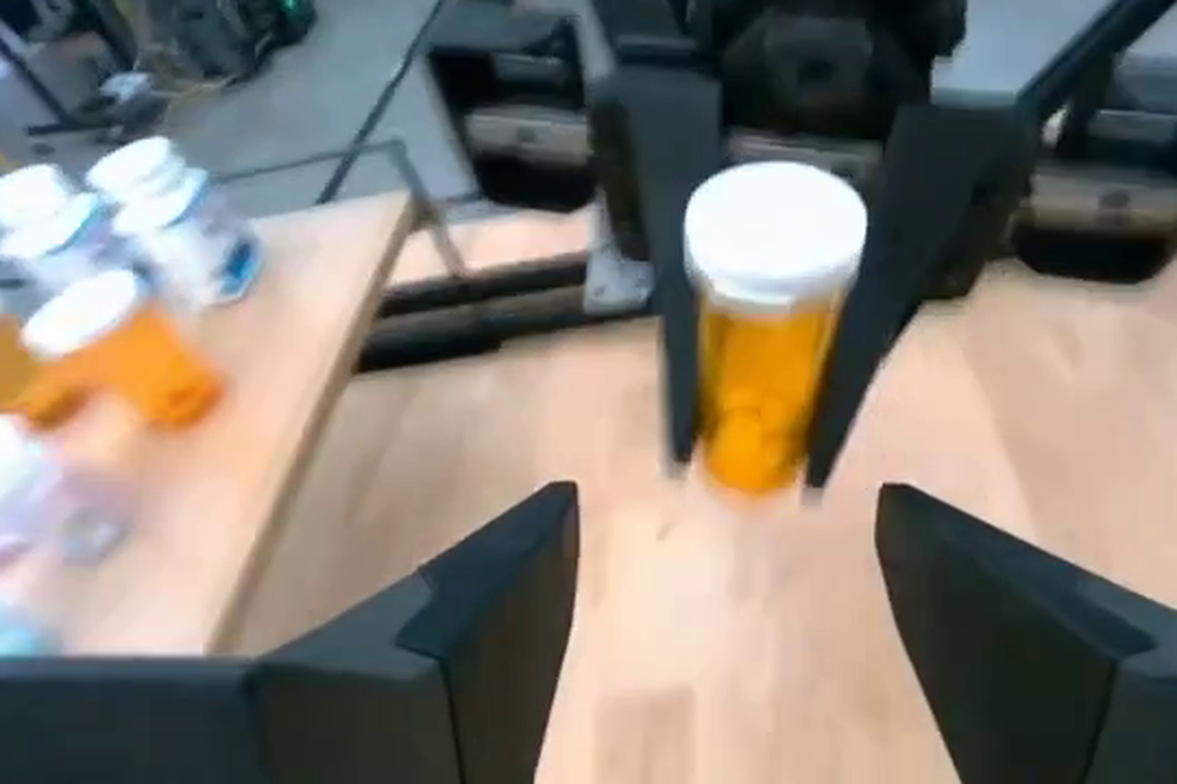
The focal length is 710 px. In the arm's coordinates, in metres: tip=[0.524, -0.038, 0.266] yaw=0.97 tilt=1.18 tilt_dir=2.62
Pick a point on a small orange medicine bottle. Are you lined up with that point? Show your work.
Small orange medicine bottle: at (774, 214)
Spot straight below the gripper: below the picture
Error right in the picture ≈ 0.013 m
Error up in the picture ≈ 0.025 m
Picture right, in the arm's axes = (cos(yaw), sin(yaw)) = (cos(0.97), sin(0.97)) = (0.565, 0.825)
Picture up, in the arm's axes = (-sin(yaw), cos(yaw)) = (-0.825, 0.565)
Move = error right × picture right + error up × picture up = 0.013 × (0.565, 0.825) + 0.025 × (-0.825, 0.565) = (-0.013, 0.025) m
Goal = tip + move = (0.524, -0.038) + (-0.013, 0.025) = (0.511, -0.013) m
Distance to move = √((-0.013)² + 0.025²) = 0.028 m
Lined up (within 0.02 m)? 0.028 ≥ 0.02, so no
